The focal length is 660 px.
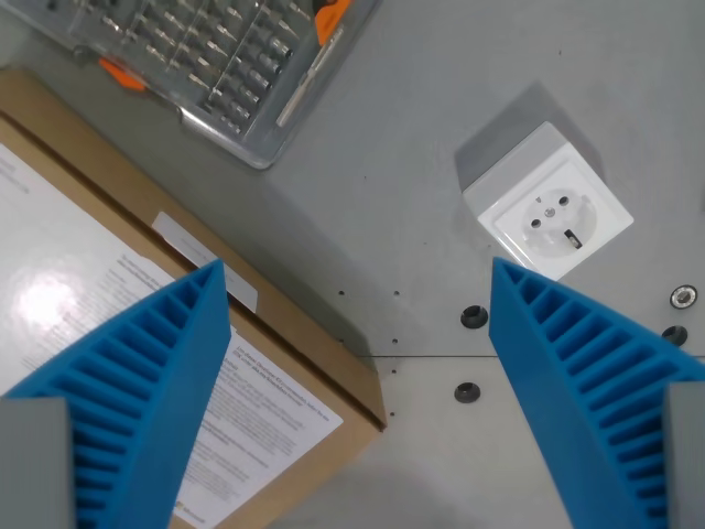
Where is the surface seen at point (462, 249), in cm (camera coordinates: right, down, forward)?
(6.7, -1.4, 42.3)

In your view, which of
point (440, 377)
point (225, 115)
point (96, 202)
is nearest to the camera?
point (96, 202)

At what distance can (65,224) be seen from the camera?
0.348 meters

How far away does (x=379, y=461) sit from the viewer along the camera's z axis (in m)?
0.499

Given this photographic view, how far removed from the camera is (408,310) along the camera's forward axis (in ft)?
1.449

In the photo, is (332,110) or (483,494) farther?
(483,494)

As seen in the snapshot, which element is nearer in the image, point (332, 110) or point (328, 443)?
point (332, 110)

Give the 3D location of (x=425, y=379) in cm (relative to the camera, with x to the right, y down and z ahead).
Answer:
(4.9, 7.5, 46.6)

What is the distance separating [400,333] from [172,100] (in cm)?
20.6

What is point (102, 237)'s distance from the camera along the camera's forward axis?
352 mm

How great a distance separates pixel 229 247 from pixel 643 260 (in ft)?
0.863

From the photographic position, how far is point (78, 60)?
368mm

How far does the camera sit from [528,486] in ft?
1.679

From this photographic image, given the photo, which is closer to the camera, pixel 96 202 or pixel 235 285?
pixel 96 202

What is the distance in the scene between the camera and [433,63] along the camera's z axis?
37.2cm

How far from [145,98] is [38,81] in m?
0.058

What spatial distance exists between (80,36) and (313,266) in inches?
7.19

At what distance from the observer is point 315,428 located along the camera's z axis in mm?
407

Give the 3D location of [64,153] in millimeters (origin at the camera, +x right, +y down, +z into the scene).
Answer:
(-148, -60, 341)

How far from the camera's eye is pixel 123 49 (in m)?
0.352

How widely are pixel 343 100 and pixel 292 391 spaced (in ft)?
0.564

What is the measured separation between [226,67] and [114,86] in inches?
2.70

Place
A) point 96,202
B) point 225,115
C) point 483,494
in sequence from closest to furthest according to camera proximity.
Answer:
point 96,202 → point 225,115 → point 483,494
